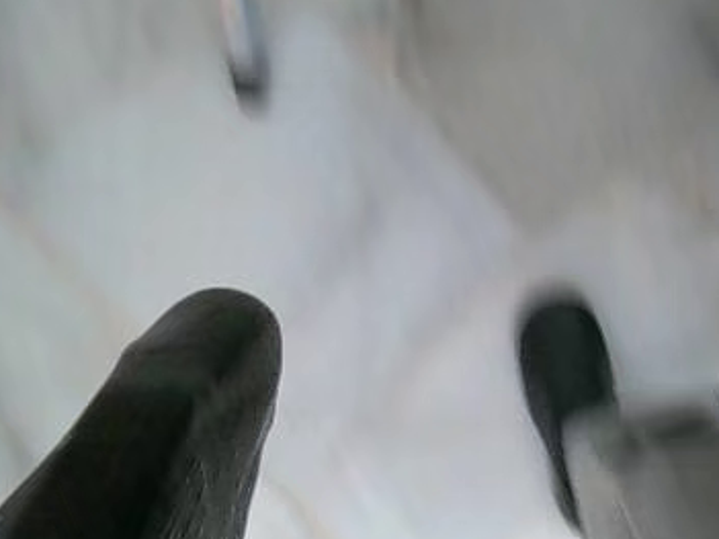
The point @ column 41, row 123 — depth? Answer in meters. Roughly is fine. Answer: 0.66
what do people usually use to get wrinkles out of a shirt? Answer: an iron
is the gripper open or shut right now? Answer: it's open.
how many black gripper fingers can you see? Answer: there are two.
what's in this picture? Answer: it's a blurry view of dark gripper fingers over a pale surface with faint streaks, with part of a thin dark-tipped thing near the top.
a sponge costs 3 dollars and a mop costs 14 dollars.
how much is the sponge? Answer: the sponge is 3 dollars.
